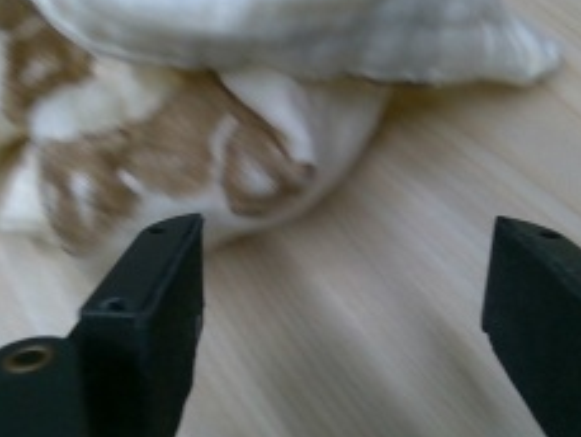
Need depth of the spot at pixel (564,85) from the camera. The spot at pixel (564,85) sits about 5.9 in away.
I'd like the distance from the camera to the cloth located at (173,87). Somewhere near 4.8 in.
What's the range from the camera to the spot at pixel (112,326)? Maybe 2.5 in.
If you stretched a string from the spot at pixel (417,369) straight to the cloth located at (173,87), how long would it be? approx 3.2 in
